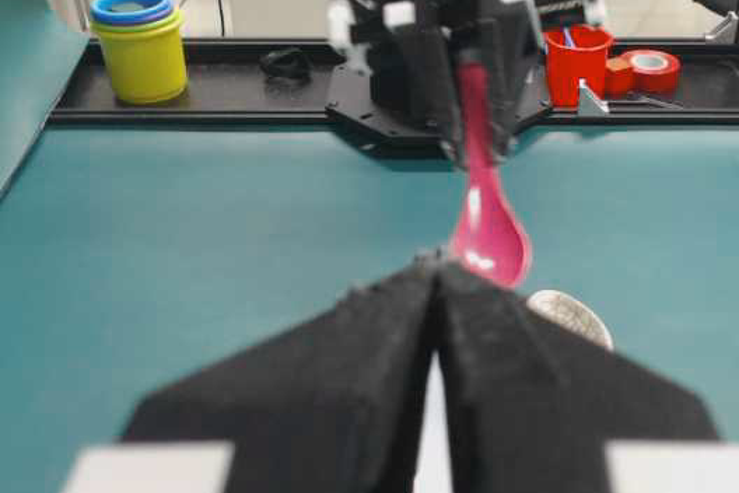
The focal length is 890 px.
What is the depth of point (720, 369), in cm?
56.9
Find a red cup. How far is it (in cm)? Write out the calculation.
Location: (577, 60)
Edges: (546, 68), (605, 66)
Apparent size = √((605 − 546)² + (68 − 66)²) = 59 px
True size ≈ 5.6 cm
Distance = focal length × true size ÷ apparent size = 890 × 5.6 ÷ 59 = 84.5 cm
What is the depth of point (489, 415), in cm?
6.4
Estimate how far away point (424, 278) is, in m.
0.108
